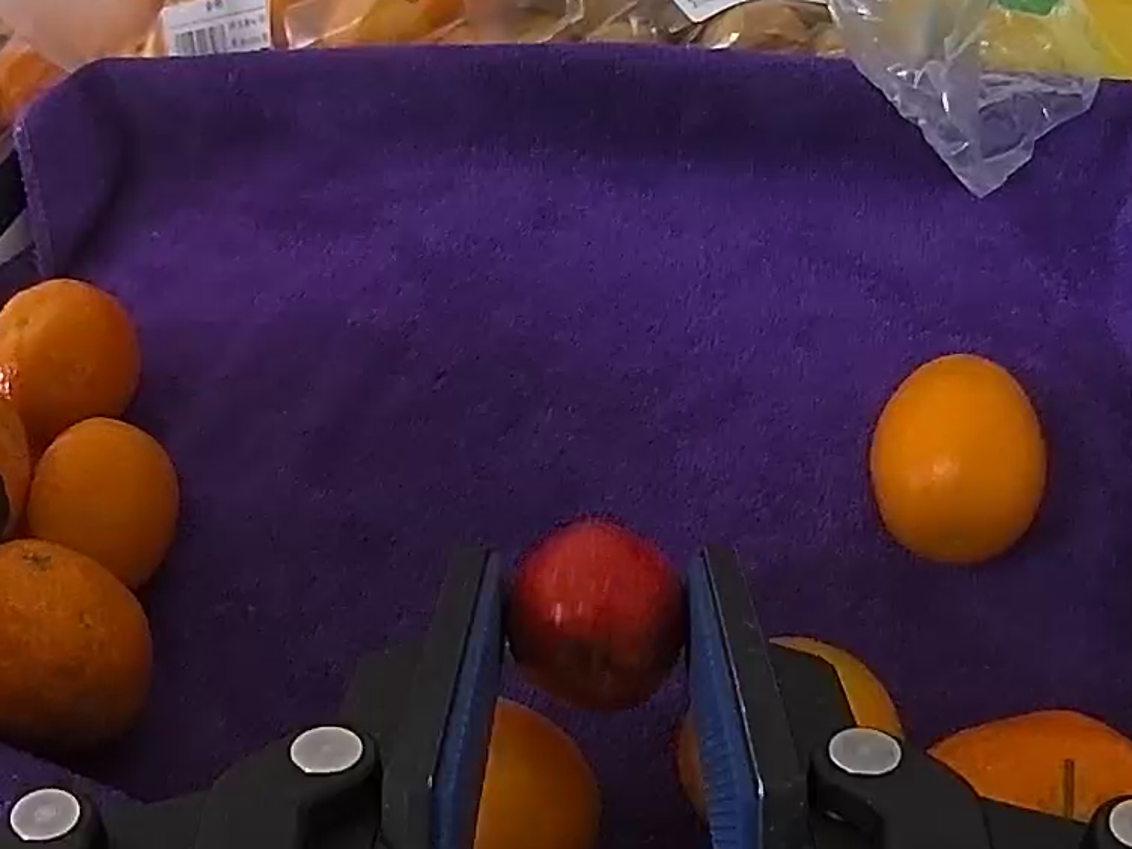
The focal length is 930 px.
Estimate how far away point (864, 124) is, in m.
0.218
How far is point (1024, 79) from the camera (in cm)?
19.5
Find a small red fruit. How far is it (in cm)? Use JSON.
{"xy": [596, 608], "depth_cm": 10.6}
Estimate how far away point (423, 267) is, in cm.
22.9
